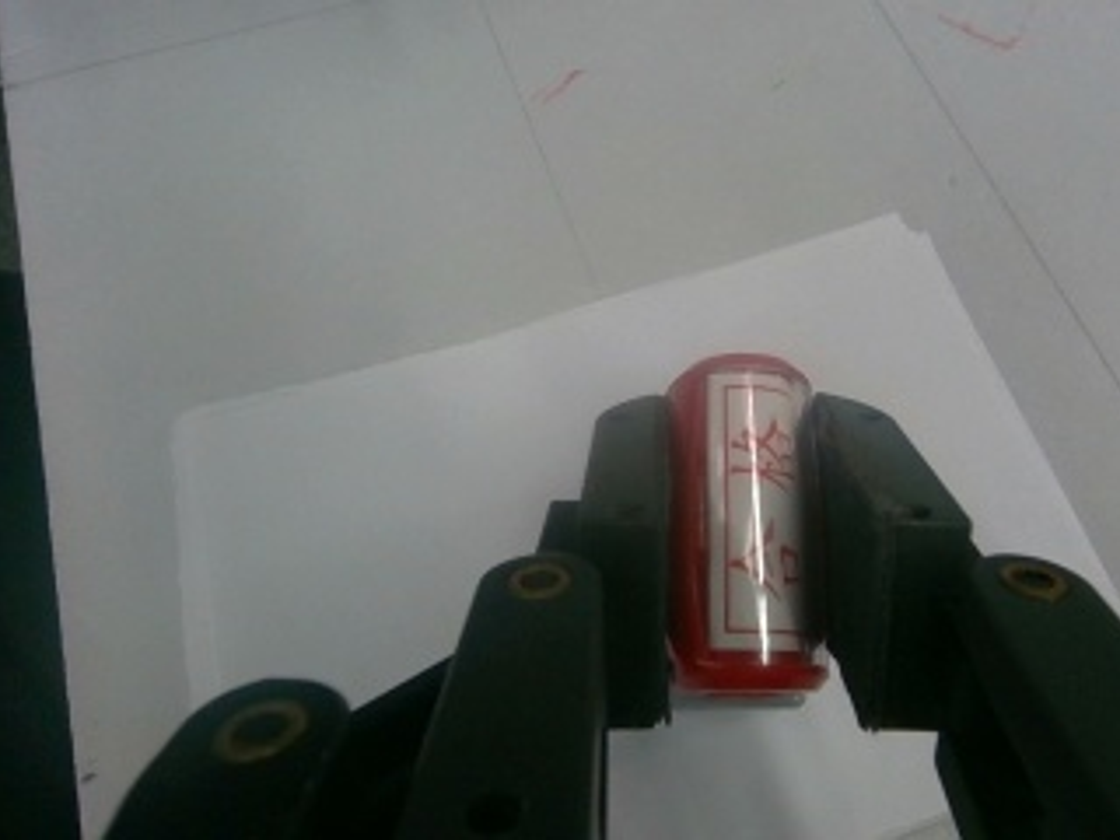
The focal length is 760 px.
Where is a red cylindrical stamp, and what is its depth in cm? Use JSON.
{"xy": [747, 638], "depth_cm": 9.0}
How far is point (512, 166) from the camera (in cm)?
16.5
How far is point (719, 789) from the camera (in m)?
0.119
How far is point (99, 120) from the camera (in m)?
0.165
